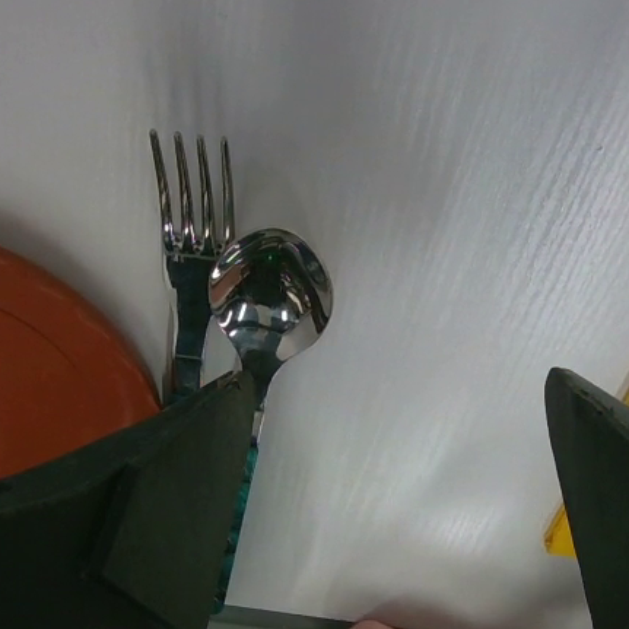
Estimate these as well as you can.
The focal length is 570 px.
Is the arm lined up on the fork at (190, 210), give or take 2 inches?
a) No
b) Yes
a
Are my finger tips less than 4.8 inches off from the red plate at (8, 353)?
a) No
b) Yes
a
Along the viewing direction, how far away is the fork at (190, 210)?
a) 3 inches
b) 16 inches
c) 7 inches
c
